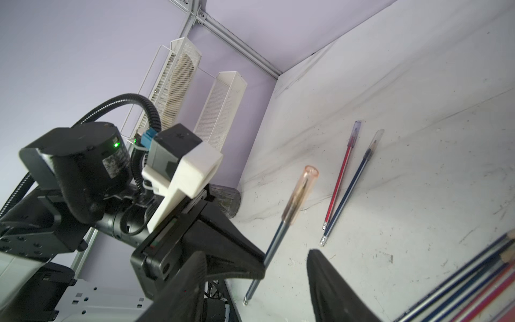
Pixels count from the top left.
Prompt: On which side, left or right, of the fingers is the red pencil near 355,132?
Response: Right.

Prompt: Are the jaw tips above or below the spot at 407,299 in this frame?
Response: Above.

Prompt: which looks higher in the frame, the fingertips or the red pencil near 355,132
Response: The red pencil near 355,132.

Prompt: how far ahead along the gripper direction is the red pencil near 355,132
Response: 25 centimeters.

